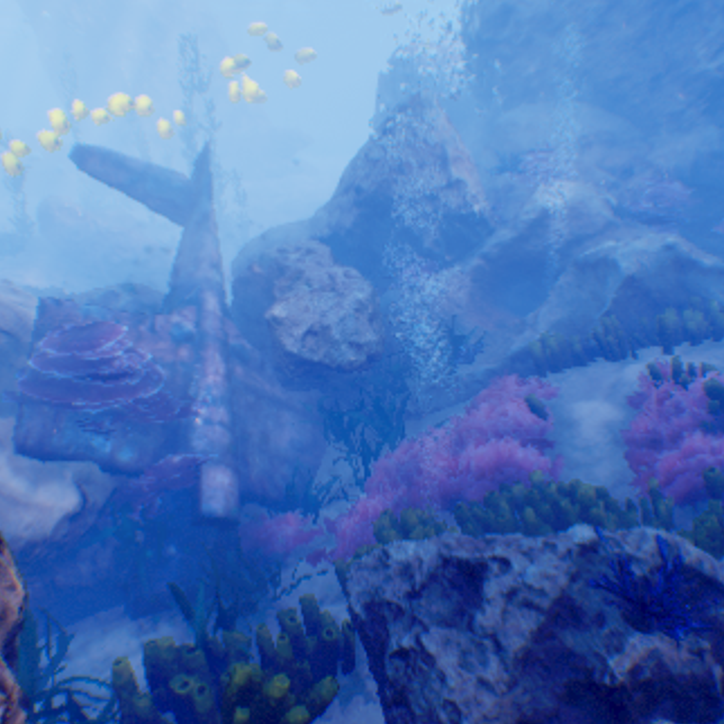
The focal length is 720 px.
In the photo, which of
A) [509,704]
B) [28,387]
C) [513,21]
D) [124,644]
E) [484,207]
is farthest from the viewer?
[513,21]

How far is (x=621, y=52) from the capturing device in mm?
15444

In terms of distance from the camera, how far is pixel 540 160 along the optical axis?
15.3 metres

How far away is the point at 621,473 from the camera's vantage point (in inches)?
326

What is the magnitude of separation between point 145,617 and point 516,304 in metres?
9.53

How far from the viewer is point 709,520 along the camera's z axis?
6054 mm

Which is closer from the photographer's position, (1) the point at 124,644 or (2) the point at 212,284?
(1) the point at 124,644

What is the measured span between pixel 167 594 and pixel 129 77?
38.1 meters

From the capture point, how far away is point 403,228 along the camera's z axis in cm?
1465

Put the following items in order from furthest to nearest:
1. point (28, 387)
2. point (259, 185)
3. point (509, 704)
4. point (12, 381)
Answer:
point (259, 185)
point (12, 381)
point (28, 387)
point (509, 704)

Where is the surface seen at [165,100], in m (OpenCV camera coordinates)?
(-11.42, -15.32, 41.47)

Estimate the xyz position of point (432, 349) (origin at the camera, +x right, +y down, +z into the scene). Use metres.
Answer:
(1.26, -0.24, 12.70)

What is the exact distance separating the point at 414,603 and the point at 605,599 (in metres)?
1.21

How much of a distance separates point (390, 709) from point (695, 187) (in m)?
13.1

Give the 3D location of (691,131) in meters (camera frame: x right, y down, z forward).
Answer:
(6.75, -4.73, 14.51)

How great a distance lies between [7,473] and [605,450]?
23.8 feet

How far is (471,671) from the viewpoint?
14.3 feet

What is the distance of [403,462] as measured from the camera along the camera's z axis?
10.1 metres

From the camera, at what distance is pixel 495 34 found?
17293 mm

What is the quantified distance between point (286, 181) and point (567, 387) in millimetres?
36583

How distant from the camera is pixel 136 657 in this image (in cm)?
797

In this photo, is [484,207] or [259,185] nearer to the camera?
[484,207]

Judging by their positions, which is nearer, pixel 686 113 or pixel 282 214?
pixel 686 113
